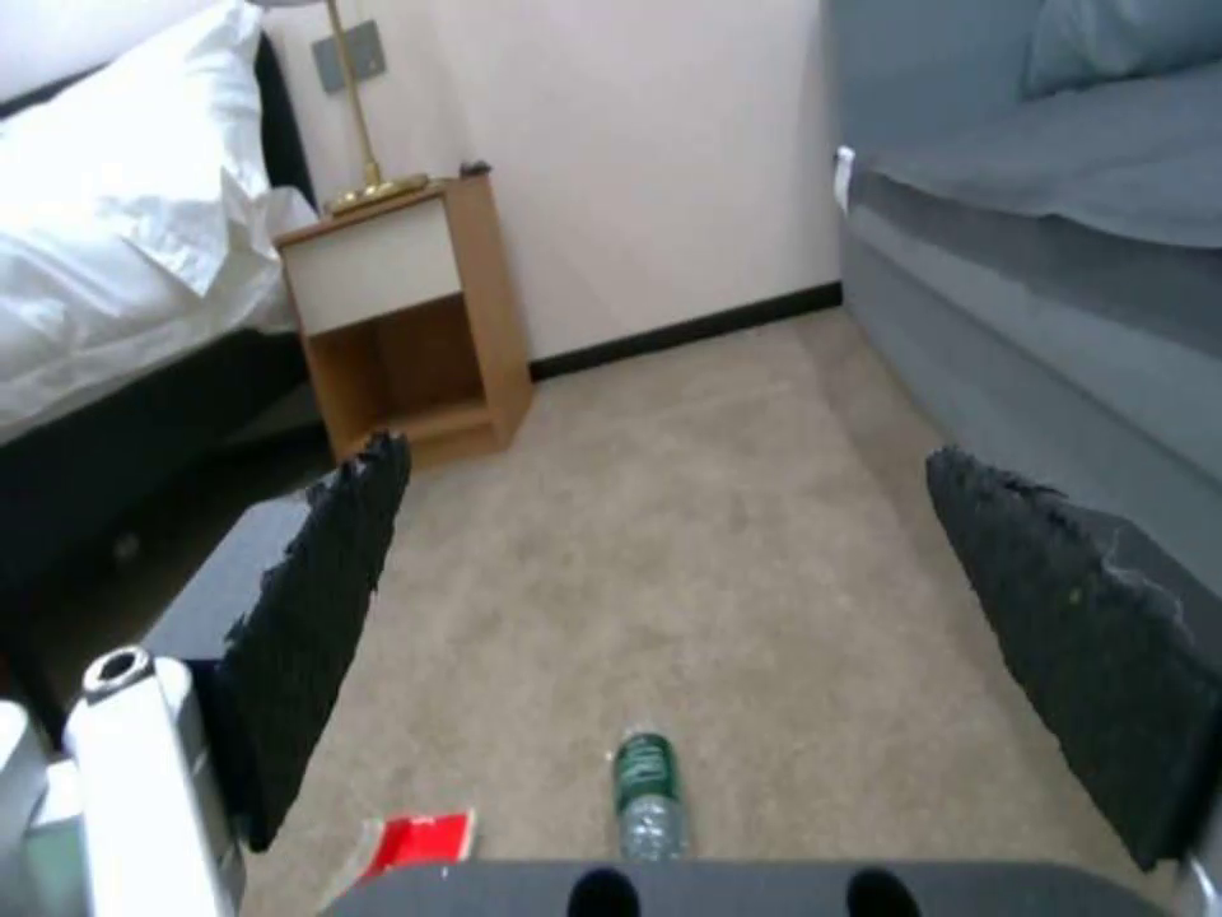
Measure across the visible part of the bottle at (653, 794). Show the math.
Physical size ≈ 5.3 cm
Endpoints: (614, 800), (679, 791)
Apparent size = sqrt((679 - 614)^2 + (800 - 791)^2) = 66 px
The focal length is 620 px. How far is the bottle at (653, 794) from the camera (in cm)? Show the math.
Depth = focal length * physical size / apparent size = 620 * 5.3 / 66 = 49.8 cm
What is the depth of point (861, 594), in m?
0.713
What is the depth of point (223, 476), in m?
1.750
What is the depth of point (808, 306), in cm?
158.4
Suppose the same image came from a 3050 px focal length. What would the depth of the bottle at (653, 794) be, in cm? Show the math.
Depth = focal length * physical size / apparent size = 3050 * 5.3 / 66 = 244.9 cm
